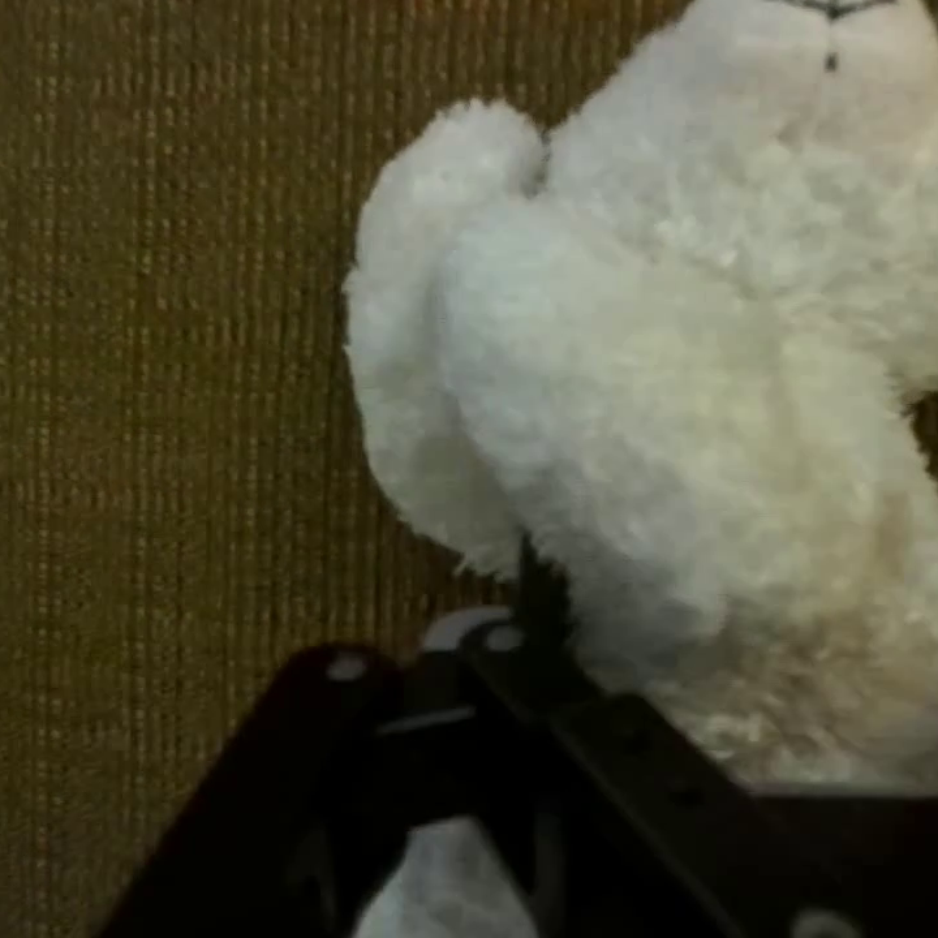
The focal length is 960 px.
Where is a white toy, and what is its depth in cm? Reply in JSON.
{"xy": [675, 430], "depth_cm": 11.3}
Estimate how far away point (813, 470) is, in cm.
11.5
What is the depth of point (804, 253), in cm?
12.6
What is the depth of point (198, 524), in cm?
19.2
